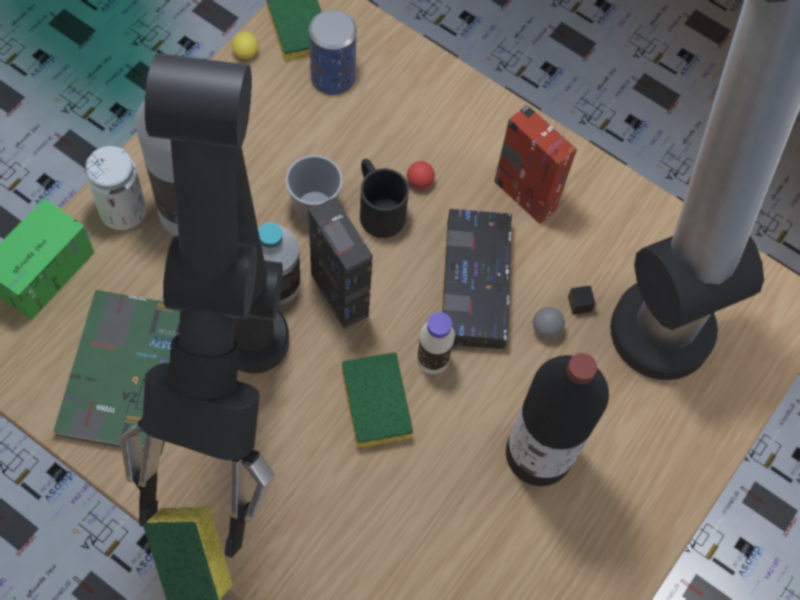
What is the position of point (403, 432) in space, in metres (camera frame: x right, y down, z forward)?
(0.004, 0.169, 1.590)

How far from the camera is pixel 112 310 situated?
1650mm

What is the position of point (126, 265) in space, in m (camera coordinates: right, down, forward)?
(-0.372, -0.047, 1.697)

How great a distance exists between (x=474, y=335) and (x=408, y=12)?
150.6cm

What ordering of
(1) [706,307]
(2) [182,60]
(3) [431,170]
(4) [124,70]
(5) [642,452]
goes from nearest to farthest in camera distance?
(2) [182,60] < (1) [706,307] < (5) [642,452] < (3) [431,170] < (4) [124,70]

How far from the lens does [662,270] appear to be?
1.474m

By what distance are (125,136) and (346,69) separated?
1142 millimetres

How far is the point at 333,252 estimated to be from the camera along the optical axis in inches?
59.86

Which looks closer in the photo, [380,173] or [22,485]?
[380,173]

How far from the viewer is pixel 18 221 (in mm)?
2681

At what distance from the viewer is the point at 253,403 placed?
1.208 meters

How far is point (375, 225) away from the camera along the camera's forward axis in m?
1.703

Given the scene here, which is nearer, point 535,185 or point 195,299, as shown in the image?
point 195,299

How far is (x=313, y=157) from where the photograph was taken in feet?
5.542

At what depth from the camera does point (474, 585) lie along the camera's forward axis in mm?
1541

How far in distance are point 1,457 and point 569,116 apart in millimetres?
1439

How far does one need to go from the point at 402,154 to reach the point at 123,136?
1.178 m

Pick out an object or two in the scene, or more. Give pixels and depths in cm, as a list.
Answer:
- ball [548, 322]: 164.8 cm
